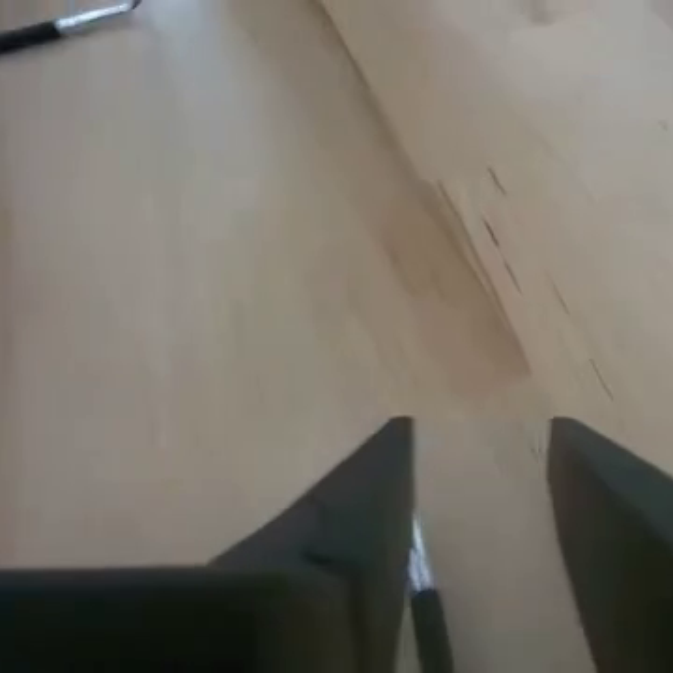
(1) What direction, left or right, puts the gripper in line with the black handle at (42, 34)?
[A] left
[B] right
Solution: [A]
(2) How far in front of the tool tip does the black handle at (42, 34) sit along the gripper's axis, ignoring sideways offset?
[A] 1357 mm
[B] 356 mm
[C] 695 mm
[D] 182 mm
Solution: [D]
